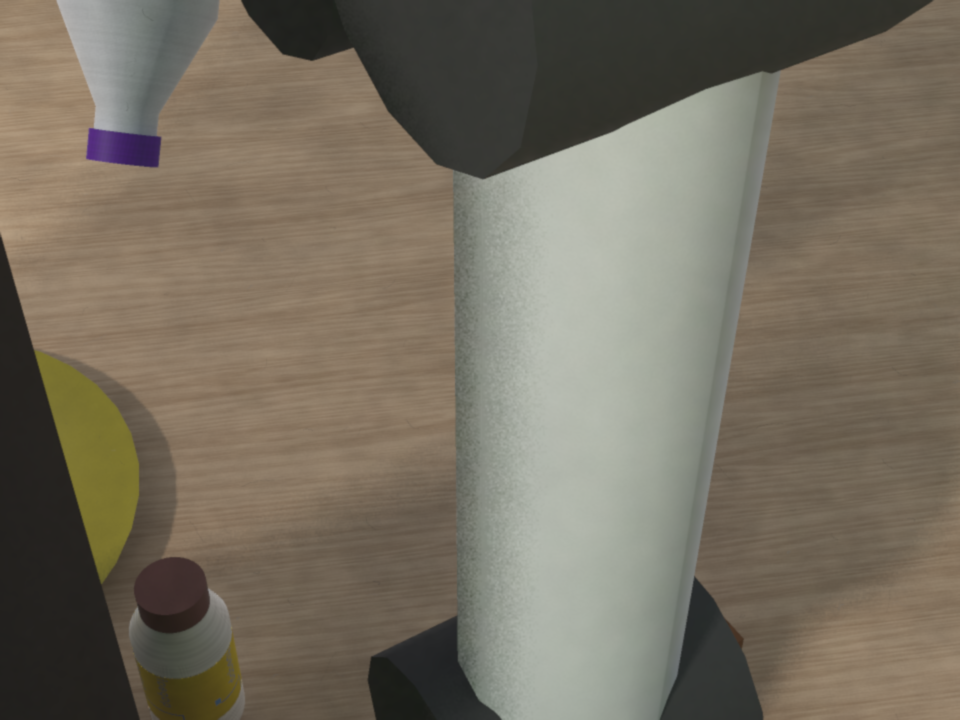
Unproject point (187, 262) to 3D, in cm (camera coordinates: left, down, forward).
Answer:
(17.5, -5.8, 92.6)

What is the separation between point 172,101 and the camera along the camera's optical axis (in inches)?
41.05

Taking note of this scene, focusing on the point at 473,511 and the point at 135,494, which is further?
the point at 135,494

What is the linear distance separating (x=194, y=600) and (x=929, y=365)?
1.452ft

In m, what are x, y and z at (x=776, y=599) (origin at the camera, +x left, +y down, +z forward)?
(-0.144, 0.116, 0.749)

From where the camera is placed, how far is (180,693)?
663 millimetres

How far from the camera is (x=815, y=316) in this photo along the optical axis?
0.891 metres

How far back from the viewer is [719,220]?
35.1 cm

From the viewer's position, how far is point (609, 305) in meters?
0.357

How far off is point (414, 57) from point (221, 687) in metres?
0.422

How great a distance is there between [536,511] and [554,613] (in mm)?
45

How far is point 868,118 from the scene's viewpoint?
1028 millimetres

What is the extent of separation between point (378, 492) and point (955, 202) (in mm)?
422

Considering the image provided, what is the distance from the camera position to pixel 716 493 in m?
0.797

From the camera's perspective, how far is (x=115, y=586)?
2.478ft

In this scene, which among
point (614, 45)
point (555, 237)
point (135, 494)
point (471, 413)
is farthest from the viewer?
point (135, 494)

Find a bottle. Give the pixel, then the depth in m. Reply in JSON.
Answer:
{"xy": [184, 645], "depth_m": 0.646}
